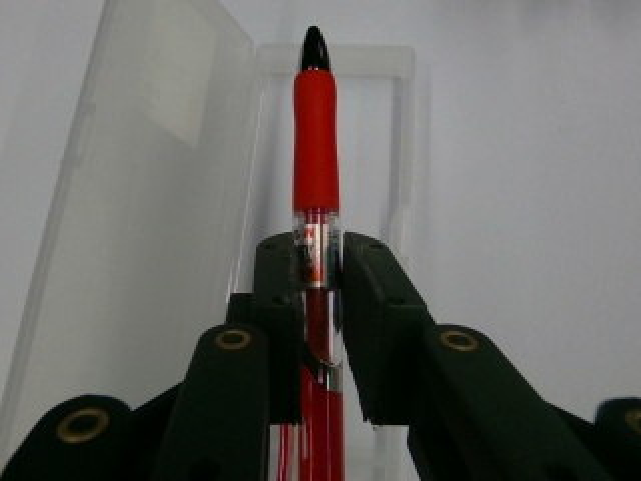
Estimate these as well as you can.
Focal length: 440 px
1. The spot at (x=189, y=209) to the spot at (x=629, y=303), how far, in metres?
That's roughly 0.188 m.
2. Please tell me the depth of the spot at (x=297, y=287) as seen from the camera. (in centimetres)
I'd say 8.0 cm.
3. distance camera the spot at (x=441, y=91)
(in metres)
Close to 0.211 m.
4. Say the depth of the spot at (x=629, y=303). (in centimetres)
Its depth is about 18.4 cm.
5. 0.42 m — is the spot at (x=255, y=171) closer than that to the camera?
yes
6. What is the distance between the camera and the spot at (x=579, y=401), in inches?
Close to 6.9 in.
